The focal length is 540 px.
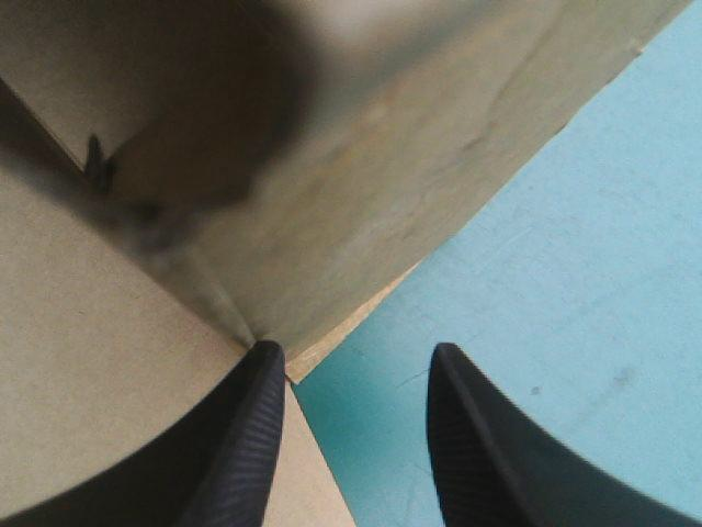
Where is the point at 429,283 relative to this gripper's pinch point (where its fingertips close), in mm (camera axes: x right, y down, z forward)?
(32, -13, 107)

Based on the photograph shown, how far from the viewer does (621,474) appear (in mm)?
220

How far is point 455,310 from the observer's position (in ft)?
0.747

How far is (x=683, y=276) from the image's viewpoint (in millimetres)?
238

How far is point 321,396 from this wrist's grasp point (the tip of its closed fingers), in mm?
101

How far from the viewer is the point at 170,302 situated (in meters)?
0.213

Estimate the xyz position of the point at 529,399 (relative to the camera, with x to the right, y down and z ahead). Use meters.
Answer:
(0.073, 0.066, 0.223)

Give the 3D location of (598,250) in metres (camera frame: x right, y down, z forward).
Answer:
(0.108, 0.006, 0.237)

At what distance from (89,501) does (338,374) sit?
0.161 m

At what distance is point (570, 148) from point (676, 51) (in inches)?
2.98

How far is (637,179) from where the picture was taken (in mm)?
246

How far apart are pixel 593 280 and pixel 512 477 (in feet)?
0.604

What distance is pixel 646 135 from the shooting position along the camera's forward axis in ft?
0.821

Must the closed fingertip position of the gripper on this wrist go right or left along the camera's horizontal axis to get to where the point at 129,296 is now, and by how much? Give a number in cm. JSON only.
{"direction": "left", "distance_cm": 8.8}

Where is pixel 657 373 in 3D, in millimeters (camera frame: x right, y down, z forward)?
(129, 57, 229)

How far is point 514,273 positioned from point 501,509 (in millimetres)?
172

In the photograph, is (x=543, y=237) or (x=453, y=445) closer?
(x=453, y=445)

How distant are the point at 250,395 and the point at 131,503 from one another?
31 millimetres

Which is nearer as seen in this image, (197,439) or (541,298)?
(197,439)

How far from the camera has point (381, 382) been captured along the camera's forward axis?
0.220 m

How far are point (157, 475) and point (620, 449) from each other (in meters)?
0.211

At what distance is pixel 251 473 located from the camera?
90 millimetres

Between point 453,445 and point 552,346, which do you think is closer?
point 453,445

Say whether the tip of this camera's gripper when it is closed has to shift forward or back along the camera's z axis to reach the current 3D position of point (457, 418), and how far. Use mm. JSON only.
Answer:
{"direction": "back", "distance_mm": 29}

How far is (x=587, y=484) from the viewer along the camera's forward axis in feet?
0.228
